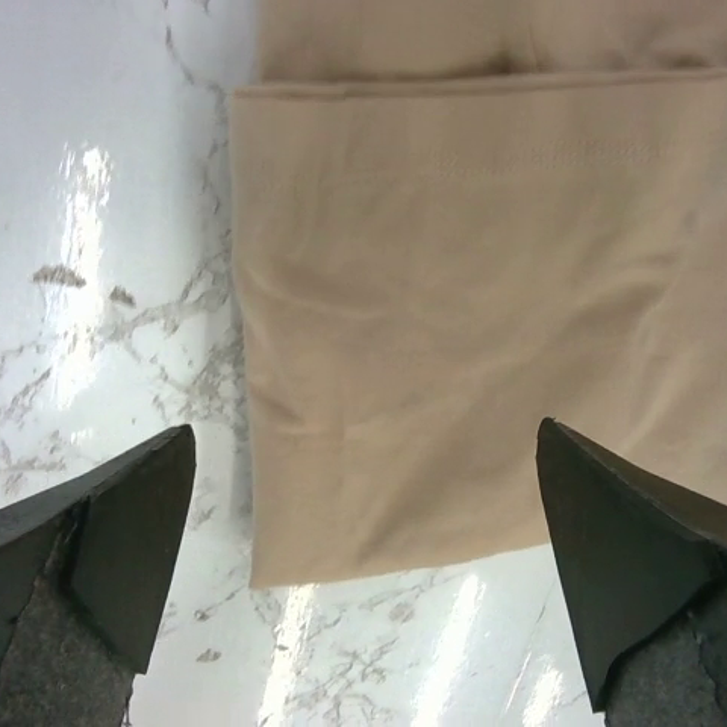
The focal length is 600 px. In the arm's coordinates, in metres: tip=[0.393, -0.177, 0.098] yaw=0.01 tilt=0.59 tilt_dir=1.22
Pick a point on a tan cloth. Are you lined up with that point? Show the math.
Tan cloth: at (474, 258)
Where the gripper would land: (315, 344)
Offset right in the image ≈ 0.062 m
Offset up in the image ≈ 0.030 m
Image right, in the arm's axes = (cos(yaw), sin(yaw)) = (cos(0.01), sin(0.01)) = (1.000, 0.010)
Image up, in the arm's axes = (-sin(yaw), cos(yaw)) = (-0.010, 1.000)
Move = offset right × image right + offset up × image up = 0.062 × (1.000, 0.010) + 0.030 × (-0.010, 1.000) = (0.062, 0.031) m
Goal = tip + move = (0.393, -0.177) + (0.062, 0.031) = (0.455, -0.146) m
Length of the move = √(0.062² + 0.031²) = 0.069 m
Lined up (within 0.02 m)? 0.069 ≥ 0.02, so no
